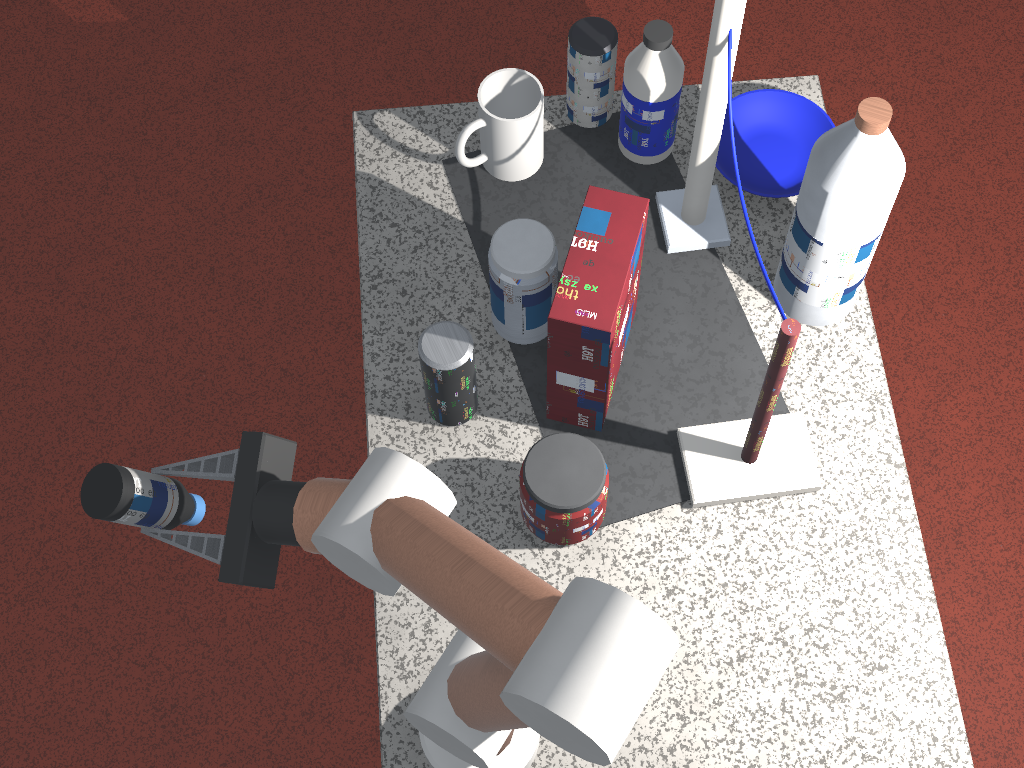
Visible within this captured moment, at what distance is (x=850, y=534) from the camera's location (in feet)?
4.678

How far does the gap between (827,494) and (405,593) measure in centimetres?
42.9

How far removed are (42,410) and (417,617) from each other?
109.9cm

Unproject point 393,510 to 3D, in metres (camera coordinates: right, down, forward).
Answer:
(-0.093, 0.100, 1.143)

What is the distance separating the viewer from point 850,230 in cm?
136.4

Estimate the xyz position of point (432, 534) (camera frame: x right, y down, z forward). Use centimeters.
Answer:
(-6.0, 11.3, 109.5)

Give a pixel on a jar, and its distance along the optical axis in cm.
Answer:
[522, 279], 140.4 cm

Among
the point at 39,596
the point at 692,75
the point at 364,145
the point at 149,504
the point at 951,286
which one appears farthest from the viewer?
the point at 692,75

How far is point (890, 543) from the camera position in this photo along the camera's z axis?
4.663 ft

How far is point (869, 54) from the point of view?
2556mm

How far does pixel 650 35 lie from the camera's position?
1468mm

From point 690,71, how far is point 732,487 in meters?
1.293

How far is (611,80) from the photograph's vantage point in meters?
1.583

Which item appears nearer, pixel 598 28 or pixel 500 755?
pixel 500 755

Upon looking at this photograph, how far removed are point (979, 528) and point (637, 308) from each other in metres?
0.884

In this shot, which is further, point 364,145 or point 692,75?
point 692,75

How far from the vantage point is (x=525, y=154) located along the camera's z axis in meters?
1.577

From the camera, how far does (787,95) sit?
1628 mm
